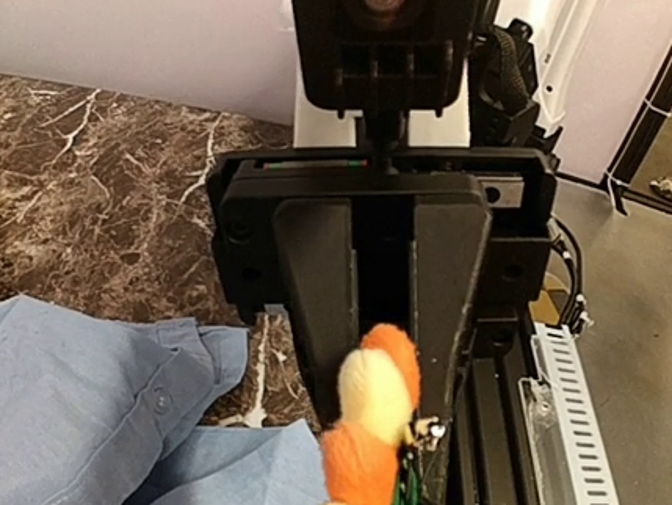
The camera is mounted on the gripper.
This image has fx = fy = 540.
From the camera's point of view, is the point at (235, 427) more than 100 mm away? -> yep
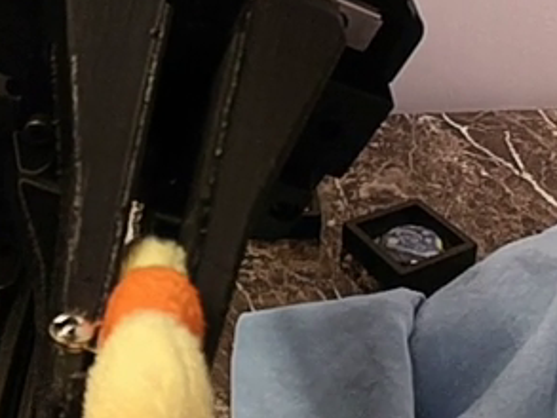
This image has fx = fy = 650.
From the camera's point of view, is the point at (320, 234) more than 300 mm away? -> yep
